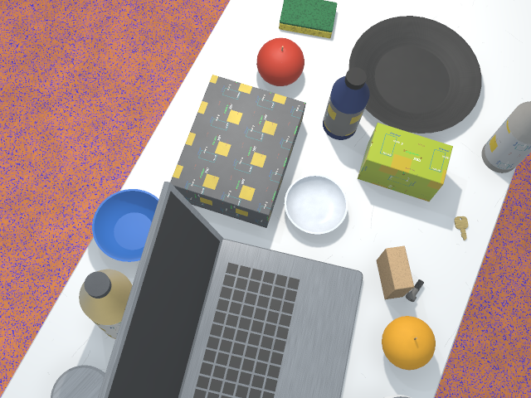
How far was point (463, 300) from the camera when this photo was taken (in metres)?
1.045

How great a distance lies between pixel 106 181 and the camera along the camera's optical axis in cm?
181.1

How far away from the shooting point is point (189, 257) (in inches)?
37.14

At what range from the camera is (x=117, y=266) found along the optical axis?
103.6 cm

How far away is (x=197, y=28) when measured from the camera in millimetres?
1987

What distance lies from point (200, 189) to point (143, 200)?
0.099 metres

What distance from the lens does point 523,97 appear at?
1.173m

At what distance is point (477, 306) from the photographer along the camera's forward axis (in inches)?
68.71

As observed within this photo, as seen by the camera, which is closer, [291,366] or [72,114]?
[291,366]

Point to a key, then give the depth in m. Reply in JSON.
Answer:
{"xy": [461, 225], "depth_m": 1.084}

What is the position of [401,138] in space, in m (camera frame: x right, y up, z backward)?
(0.209, 0.092, -1.046)

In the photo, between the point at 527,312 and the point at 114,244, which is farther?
the point at 527,312

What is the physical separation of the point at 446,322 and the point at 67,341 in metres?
0.564

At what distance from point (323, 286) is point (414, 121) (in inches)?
12.71

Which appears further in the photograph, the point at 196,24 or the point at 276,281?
the point at 196,24

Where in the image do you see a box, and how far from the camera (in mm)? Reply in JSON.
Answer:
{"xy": [405, 162], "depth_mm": 1032}

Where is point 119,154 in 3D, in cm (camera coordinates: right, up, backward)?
(-39.5, 12.0, -183.9)

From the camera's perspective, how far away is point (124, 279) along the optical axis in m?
0.868

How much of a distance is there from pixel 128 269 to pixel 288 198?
10.60 inches
